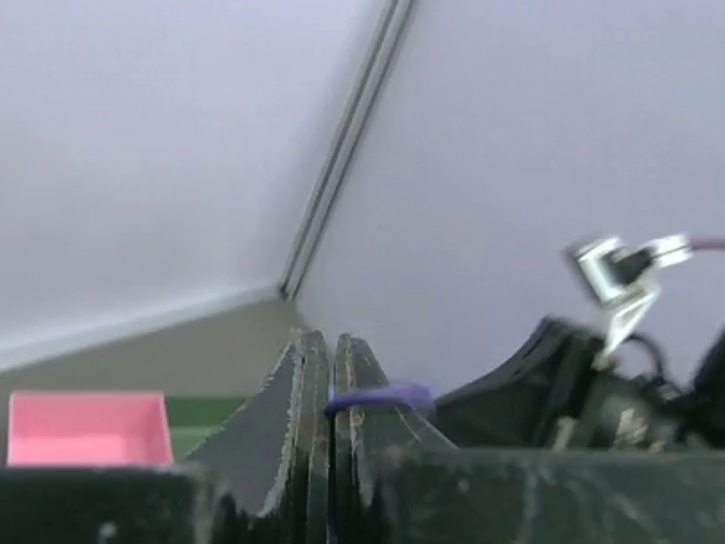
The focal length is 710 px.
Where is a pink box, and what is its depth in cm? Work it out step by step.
Location: (94, 429)
Endpoints: (9, 428), (167, 428)
Span in the image = 167 − 9 = 158 px
True span ≈ 15.9 cm
Distance = focal length × true span ÷ span in the image = 710 × 15.9 ÷ 158 = 71.4 cm
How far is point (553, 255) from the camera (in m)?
0.810
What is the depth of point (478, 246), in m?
0.880
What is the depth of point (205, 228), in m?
0.932
